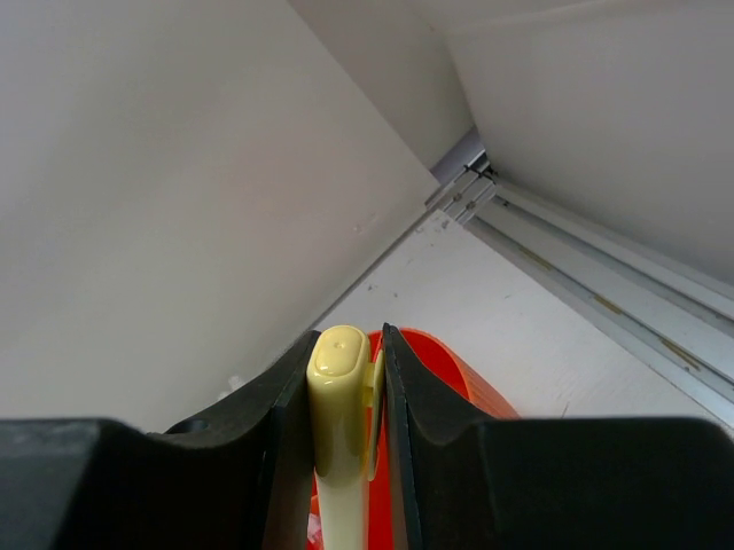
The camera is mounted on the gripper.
So how far away from us is point (432, 358) in this picture in millimetres? Tell me briefly.
=> Looks like 242 mm.
Figure out whether point (585, 77) or point (137, 60) is nearer the camera. Tell me briefly.
=> Point (585, 77), I think.
Now determine: point (373, 238) or point (274, 513), which is farther from the camera? Tell me briefly.
=> Point (373, 238).
Is the distance from the camera to point (278, 379) smaller than the distance from the camera to point (284, 245)?
=> Yes.
